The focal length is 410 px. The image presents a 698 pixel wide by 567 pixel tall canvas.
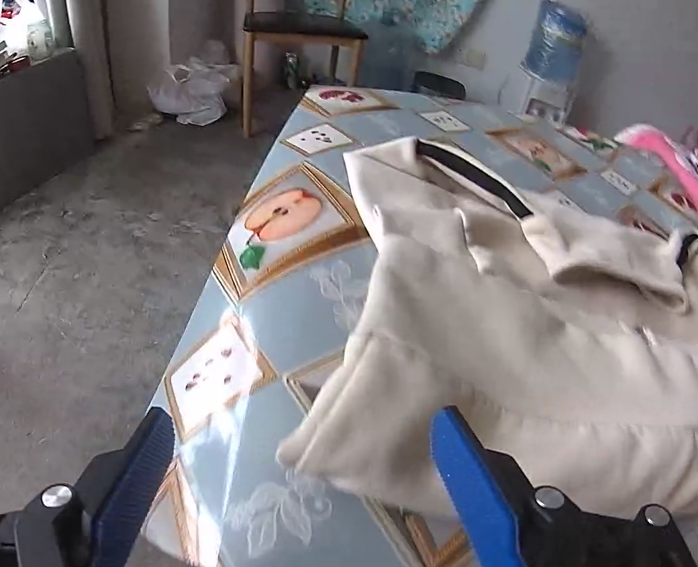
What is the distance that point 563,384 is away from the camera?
223 millimetres

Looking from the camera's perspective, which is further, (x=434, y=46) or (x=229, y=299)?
(x=434, y=46)

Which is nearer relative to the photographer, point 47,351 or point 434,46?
point 47,351

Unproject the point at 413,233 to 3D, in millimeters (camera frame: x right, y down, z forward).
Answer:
(48, -37, 297)

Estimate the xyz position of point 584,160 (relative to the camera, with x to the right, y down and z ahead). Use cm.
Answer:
(38.4, -19.9, 56.4)

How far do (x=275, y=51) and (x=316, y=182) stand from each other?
1.616m

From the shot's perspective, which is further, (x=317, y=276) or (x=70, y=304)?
(x=70, y=304)

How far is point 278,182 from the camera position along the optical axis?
380mm

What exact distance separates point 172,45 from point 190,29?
5.17 inches

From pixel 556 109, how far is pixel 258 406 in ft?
6.604

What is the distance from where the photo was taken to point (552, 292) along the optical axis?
11.58 inches

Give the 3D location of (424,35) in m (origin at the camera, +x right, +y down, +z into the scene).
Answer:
(0.389, -1.168, 1.676)

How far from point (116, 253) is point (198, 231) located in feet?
0.722

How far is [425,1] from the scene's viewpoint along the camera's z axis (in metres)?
1.581

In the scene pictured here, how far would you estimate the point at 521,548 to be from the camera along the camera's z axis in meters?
0.061

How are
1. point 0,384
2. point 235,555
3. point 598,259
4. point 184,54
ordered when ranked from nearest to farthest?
point 235,555
point 598,259
point 0,384
point 184,54

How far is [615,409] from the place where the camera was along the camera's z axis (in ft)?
0.707

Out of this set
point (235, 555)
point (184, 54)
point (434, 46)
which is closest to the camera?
point (235, 555)

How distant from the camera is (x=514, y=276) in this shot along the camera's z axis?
0.283 meters

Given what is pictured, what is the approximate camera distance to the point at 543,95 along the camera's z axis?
1.626 metres

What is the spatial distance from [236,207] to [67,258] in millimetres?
478

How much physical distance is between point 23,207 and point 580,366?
4.526 feet

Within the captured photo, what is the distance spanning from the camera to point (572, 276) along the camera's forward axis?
310 millimetres
